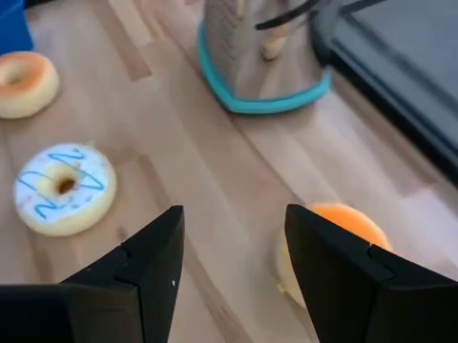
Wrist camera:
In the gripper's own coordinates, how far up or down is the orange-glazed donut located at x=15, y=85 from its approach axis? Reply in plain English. The TCP, moving up or down in the end effector's frame to center on the orange-glazed donut located at x=15, y=85, needs to go 1.0 in up.
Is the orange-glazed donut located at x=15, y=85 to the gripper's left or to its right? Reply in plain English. With the gripper as reference, the orange-glazed donut located at x=15, y=85 sits to the left.
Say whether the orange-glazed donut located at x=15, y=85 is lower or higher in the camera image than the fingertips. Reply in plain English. In the camera image, the orange-glazed donut located at x=15, y=85 appears higher than the fingertips.
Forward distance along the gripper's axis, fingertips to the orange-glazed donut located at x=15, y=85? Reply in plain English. Projected onto the approach axis, the distance from the fingertips to the orange-glazed donut located at x=15, y=85 comes to 8.8 in.
